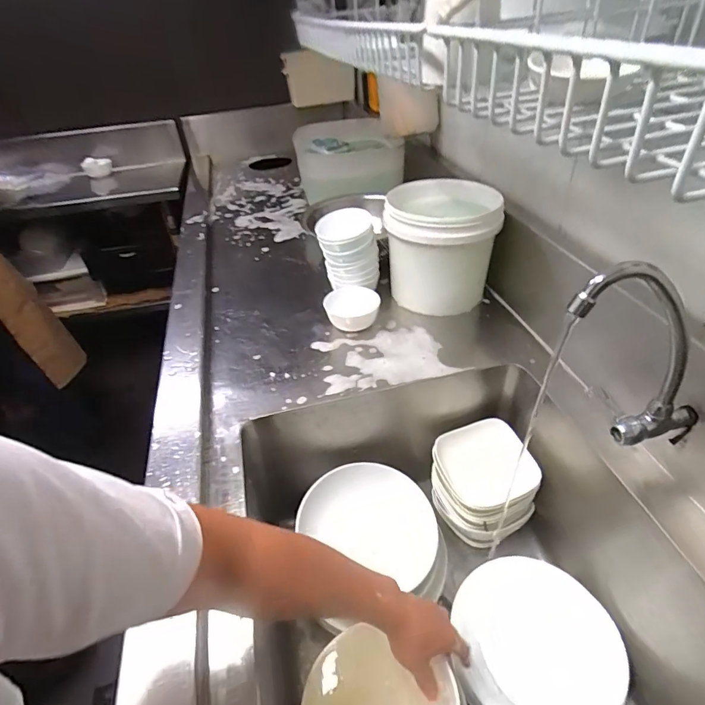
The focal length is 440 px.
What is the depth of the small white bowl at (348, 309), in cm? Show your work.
Edge pixels: (322, 304), (380, 304)
Physical size ≈ 11.5 cm
Size in the image = 380 - 322 = 58 px
Depth = focal length * physical size / size in the image = 440 * 11.5 / 58 = 87.2 cm
